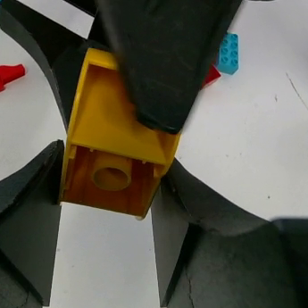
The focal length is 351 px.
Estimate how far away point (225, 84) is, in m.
0.517
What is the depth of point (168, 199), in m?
0.087
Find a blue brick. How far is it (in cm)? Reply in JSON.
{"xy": [227, 54], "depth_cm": 51.8}
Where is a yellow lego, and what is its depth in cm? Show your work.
Position in the image: (114, 150)
Edge pixels: (69, 123), (177, 147)
Size in the image = sqrt((177 - 69)^2 + (147 - 123)^2) = 111 px
Physical size ≈ 3.4 cm
Depth = focal length * physical size / size in the image = 351 * 3.4 / 111 = 10.8 cm
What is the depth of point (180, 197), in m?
0.088
